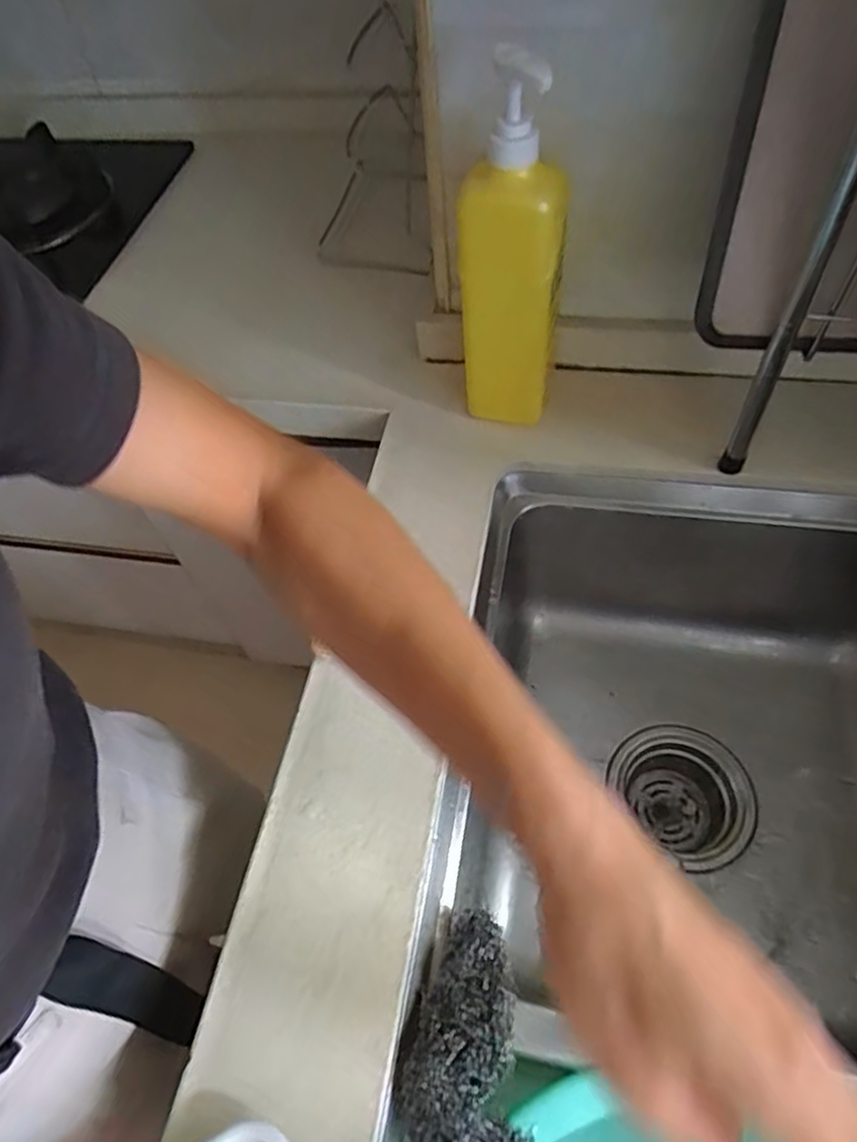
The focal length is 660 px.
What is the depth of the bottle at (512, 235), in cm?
52.3
